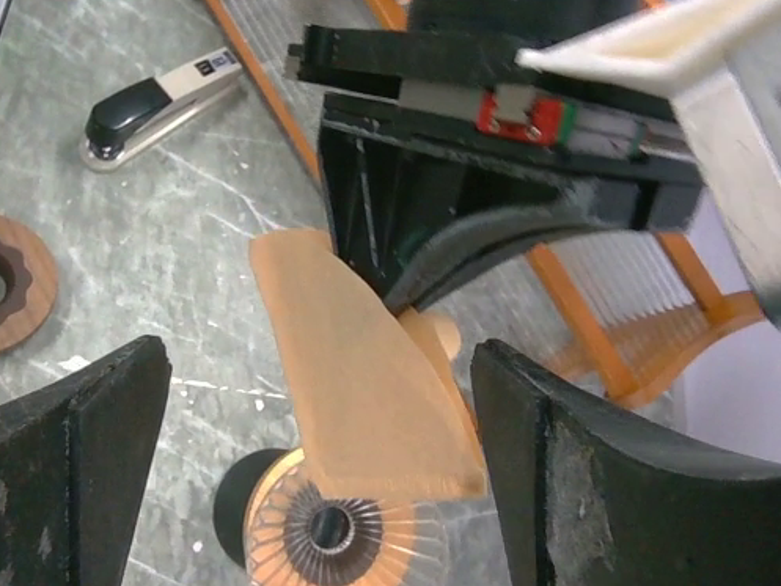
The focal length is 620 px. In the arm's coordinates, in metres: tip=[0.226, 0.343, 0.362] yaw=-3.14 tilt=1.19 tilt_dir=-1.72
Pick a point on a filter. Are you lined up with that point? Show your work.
Filter: pixel (348, 575)
Where the gripper would land if lowered straight down: (169, 416)
Gap right in the image ≈ 0.087 m
Gap up in the image ≈ -0.091 m
Image right, in the arm's axes = (cos(yaw), sin(yaw)) = (cos(-3.14), sin(-3.14)) = (-1.000, -0.002)
Image up, in the arm's axes = (-sin(yaw), cos(yaw)) = (0.002, -1.000)
Move = gap right · image right + gap up · image up = 0.087 · (-1.000, -0.002) + (-0.091) · (0.002, -1.000) = (-0.087, 0.091) m
Goal = tip + move = (0.226, 0.343) + (-0.087, 0.091) = (0.139, 0.434) m
Length of the move = √((-0.087)² + 0.091²) = 0.126 m
Lined up (within 0.02 m)? 0.126 ≥ 0.02, so no
